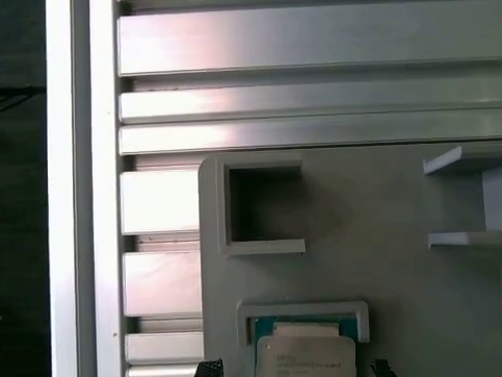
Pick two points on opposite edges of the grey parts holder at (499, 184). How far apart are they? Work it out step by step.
True size ≈ 3.6 cm
Edges: (484, 150), (491, 245)
Size in the image = √((491 − 484)² + (245 − 150)²) = 95 px
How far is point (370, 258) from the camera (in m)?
0.194
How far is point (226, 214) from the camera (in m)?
0.157
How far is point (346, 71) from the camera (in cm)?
20.7
